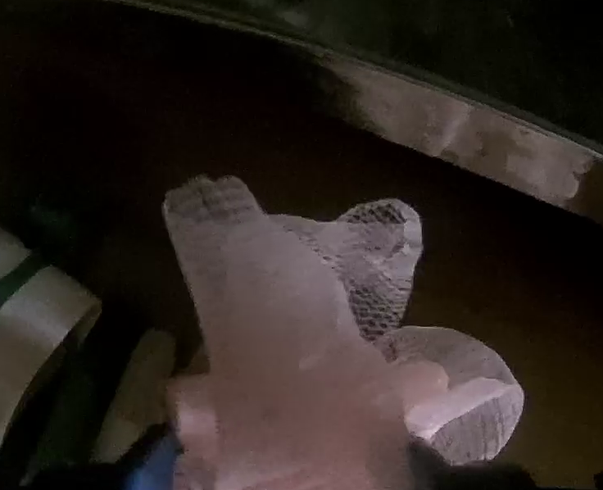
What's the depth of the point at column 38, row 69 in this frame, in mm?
Approx. 248 millimetres
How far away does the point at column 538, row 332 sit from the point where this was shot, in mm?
Approx. 208 millimetres
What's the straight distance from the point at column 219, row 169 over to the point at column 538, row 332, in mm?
Approx. 133 millimetres
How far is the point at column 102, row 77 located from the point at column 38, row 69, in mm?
Approx. 34 millimetres
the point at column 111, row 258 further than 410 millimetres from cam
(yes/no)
No
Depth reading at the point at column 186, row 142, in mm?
Approx. 234 millimetres
